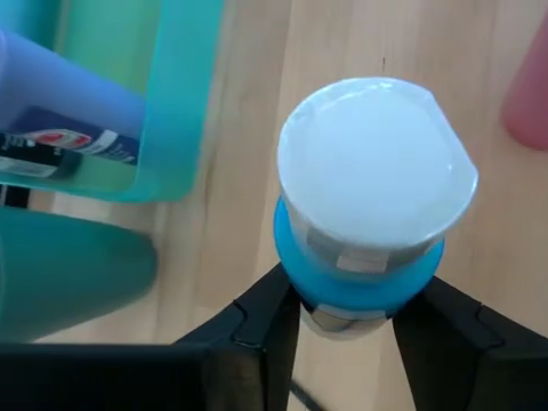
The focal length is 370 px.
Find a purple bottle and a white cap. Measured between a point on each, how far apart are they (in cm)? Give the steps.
Purple bottle: pixel (17, 91), depth ≈ 16.9 cm
White cap: pixel (378, 172), depth ≈ 4.8 cm
Difference across the image ≈ 15.2 cm
Depth difference = 16.9 - 4.8 = 12.1 cm
Total distance = √(difference across the image² + depth difference²) = √(15.2² + 12.1²) = 19.4 cm
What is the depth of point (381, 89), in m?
0.053
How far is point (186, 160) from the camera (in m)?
0.270
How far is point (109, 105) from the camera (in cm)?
21.6
